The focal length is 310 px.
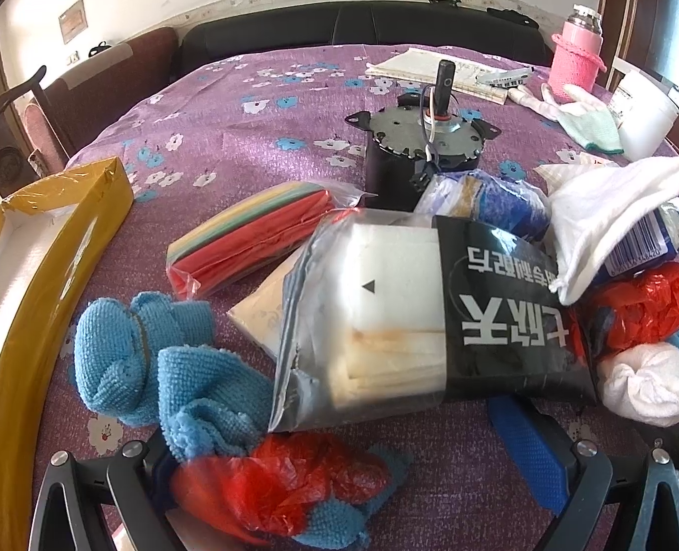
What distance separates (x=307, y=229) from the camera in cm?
13.5

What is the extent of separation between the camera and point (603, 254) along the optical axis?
0.238ft

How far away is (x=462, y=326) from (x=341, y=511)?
5.7 cm

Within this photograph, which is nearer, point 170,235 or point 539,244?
point 539,244

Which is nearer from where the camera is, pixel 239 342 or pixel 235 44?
pixel 239 342

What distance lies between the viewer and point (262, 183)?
0.634 feet

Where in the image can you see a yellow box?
[22,282]

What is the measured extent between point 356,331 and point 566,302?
68 mm

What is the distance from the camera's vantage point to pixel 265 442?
0.068 metres

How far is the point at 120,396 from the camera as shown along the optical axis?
72 millimetres

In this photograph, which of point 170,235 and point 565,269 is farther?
point 170,235

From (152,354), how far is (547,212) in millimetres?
156

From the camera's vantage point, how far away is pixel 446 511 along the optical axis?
78mm

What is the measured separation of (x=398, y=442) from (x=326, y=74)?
0.429m

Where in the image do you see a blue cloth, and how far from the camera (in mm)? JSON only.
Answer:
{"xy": [172, 366], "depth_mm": 70}

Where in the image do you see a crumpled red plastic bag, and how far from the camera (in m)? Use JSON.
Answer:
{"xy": [272, 480], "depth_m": 0.060}

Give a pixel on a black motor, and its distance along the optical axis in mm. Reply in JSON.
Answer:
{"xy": [422, 152], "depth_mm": 119}

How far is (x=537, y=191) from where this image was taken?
0.109m

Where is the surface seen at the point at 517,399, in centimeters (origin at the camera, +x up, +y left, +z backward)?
(-4.1, -5.9, -8.3)

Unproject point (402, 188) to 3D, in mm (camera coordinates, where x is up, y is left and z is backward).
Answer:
(40, -28, -134)

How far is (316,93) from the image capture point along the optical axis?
298 mm
